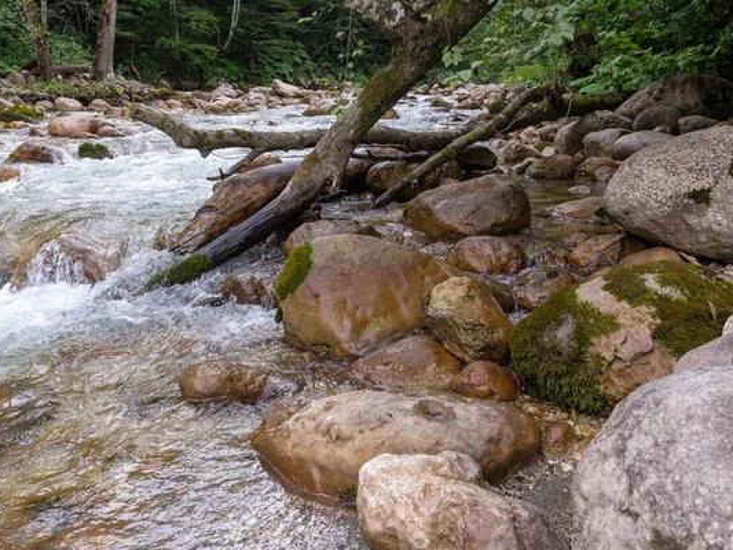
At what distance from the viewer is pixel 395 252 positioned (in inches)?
167

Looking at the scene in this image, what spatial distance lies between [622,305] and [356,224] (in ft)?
9.94

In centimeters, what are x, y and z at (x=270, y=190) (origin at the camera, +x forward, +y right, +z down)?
(613, -107, -94)

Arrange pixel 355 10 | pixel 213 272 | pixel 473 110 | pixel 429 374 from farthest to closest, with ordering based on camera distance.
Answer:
1. pixel 473 110
2. pixel 213 272
3. pixel 355 10
4. pixel 429 374

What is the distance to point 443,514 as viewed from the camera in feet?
6.58

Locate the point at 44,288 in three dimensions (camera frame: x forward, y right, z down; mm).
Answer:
(5552, -3283, 133)

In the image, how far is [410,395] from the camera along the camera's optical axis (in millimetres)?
3218

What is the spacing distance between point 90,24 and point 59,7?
4.27ft

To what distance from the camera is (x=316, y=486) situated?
8.45ft

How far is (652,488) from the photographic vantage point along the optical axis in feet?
4.99

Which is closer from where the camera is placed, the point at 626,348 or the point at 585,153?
the point at 626,348

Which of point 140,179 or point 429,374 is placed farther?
point 140,179

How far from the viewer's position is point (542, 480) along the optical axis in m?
2.62

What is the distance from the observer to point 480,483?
7.33ft

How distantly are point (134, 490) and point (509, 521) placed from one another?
177 centimetres

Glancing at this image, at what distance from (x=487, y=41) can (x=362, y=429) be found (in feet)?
7.42

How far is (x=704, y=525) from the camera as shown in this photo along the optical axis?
1.38m

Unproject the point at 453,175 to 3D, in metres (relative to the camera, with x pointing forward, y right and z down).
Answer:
(7.38, 1.15, -1.33)

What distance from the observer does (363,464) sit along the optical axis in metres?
2.50

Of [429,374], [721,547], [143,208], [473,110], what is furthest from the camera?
[473,110]

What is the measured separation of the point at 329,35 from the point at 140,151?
2472 cm

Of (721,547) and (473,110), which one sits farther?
(473,110)

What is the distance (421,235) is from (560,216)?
1.61 metres
